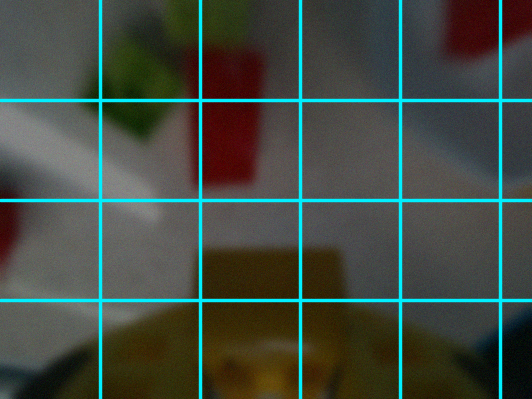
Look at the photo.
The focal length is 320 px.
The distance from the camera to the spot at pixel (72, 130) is 14.9 cm.
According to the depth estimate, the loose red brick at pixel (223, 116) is 14.5 cm from the camera.
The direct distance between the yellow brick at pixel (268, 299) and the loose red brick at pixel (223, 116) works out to 9.9 cm.
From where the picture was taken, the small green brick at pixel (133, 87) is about 12.9 cm away.
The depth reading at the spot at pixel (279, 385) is 7.3 cm.
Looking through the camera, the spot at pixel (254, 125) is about 15.1 cm away.
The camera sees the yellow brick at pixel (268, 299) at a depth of 6.6 cm.
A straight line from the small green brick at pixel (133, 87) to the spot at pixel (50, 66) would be 3.9 cm long.
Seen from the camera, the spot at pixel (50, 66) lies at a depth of 13.3 cm.
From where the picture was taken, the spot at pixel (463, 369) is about 5.7 cm away.
